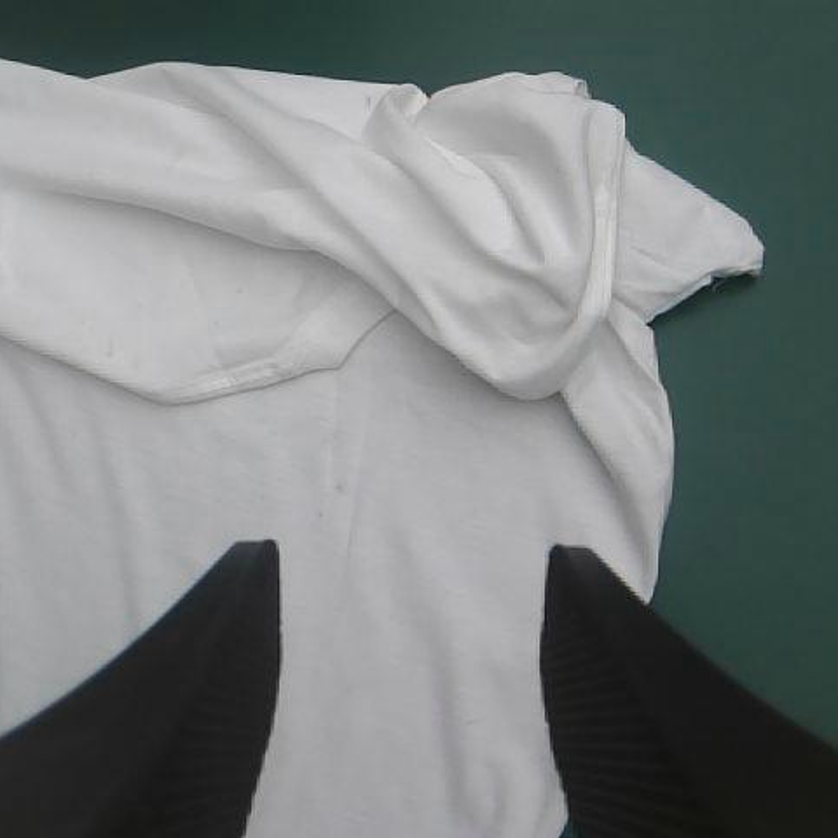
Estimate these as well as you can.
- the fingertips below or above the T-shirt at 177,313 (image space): below
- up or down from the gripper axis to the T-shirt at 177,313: down
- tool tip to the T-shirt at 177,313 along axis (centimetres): 32
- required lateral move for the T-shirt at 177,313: left
